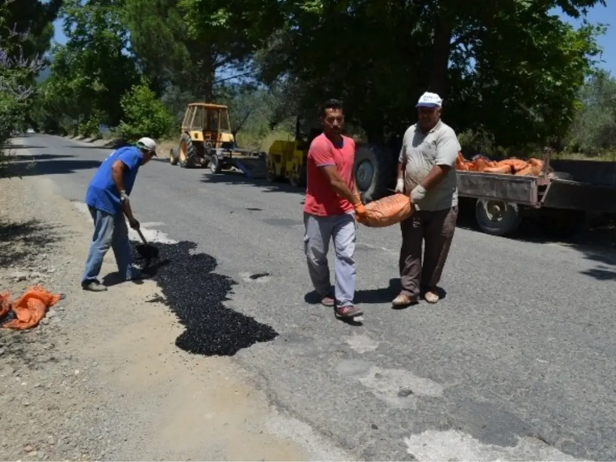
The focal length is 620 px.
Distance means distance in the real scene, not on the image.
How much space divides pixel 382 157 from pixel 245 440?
391 inches

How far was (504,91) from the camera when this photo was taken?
16173 millimetres

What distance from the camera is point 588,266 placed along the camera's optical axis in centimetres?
791

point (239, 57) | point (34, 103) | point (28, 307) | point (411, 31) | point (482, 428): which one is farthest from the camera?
point (239, 57)

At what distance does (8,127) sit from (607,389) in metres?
7.96

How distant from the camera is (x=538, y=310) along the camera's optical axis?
225 inches

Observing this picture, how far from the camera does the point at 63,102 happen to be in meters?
59.2

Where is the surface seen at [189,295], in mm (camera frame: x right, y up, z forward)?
(-1149, -623, 6063)

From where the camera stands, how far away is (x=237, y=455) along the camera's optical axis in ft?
10.9

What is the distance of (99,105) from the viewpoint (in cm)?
4376

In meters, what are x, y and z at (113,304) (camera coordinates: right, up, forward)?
(-1.85, -0.70, 5.92)

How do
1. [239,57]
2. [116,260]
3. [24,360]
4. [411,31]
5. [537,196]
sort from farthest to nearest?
[239,57] → [411,31] → [537,196] → [116,260] → [24,360]

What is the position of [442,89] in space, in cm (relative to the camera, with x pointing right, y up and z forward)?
(311, 329, 1453)

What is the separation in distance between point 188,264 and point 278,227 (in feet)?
9.44

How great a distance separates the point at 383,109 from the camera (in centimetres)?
1607

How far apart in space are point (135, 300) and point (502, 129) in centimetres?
1265

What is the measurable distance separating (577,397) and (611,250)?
6.27 meters

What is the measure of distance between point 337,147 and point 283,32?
19.2 meters

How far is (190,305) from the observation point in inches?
225

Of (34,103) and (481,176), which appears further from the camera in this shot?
(34,103)

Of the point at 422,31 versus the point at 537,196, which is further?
the point at 422,31

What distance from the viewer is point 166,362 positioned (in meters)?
4.53
